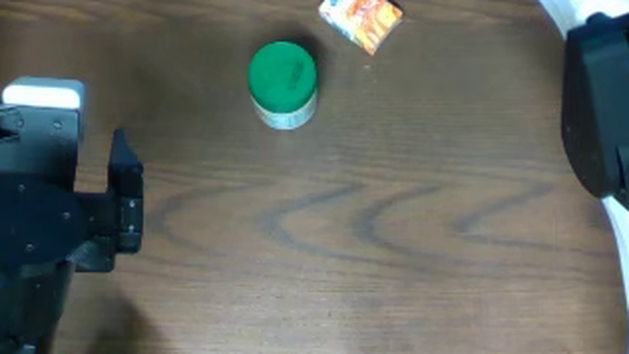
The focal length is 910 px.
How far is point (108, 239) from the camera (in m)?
0.556
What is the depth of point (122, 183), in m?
0.566
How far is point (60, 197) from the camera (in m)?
0.447
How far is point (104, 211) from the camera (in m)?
0.542
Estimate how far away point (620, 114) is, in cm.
55.9
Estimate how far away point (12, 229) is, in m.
0.422
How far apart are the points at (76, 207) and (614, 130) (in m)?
0.323
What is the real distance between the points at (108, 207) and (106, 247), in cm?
3.5
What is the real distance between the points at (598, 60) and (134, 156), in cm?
29.3
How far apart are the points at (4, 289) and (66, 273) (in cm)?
3.6
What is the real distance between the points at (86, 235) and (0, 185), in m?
0.122
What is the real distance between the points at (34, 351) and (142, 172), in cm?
13.1
